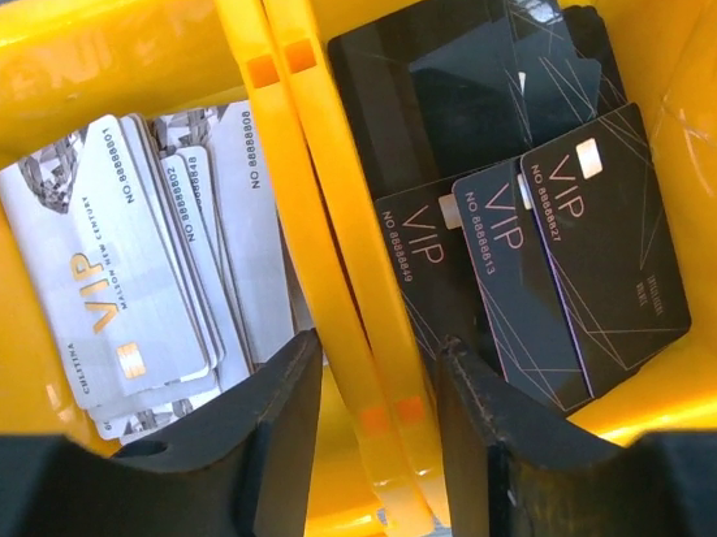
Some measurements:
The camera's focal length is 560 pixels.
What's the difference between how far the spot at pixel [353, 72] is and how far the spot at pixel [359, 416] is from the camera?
4.7 centimetres
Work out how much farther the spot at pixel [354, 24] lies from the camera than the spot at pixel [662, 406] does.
3.3 centimetres
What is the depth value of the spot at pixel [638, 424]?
15.0 centimetres
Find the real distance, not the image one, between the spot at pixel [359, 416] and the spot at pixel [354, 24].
12.7 centimetres
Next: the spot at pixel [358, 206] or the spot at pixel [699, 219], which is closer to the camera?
the spot at pixel [358, 206]
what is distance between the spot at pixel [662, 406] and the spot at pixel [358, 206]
10.3 centimetres
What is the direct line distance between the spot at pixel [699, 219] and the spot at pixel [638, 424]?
6.4 centimetres
